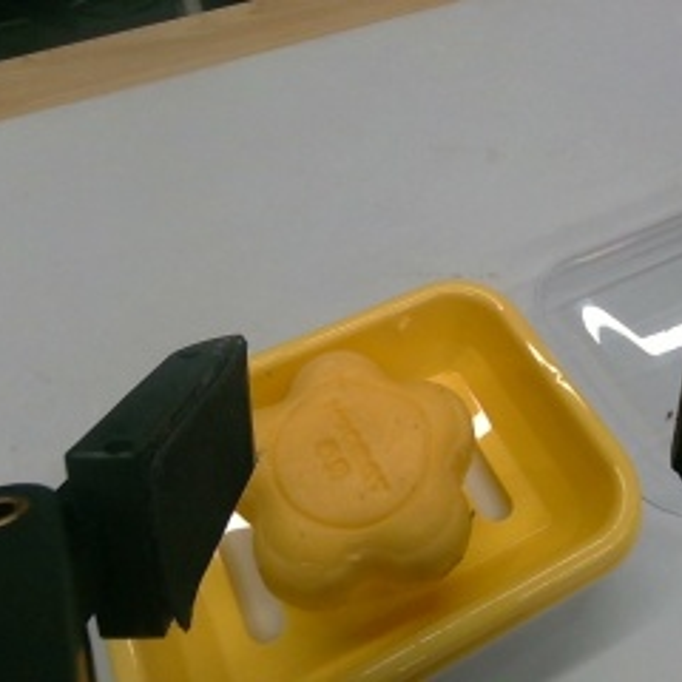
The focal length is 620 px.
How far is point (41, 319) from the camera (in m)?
0.224
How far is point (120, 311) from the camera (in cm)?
22.6
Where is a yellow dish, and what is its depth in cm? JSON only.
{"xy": [447, 333], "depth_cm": 19.5}
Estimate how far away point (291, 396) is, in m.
0.158
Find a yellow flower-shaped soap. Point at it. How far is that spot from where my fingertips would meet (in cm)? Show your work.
Where the fingertips would meet: pixel (456, 382), depth ≈ 11.4 cm
Yellow flower-shaped soap: pixel (356, 507), depth ≈ 13.9 cm
Ahead = object depth − fingertip depth = 13.9 − 11.4 = 2.5 cm
Right of the fingertips ≈ -2.0 cm
Down from the fingertips ≈ 3.0 cm
Total distance = √(ahead² + right² + down²) = √(2.5² + (-2.0)² + 3.0²) = 4.4 cm
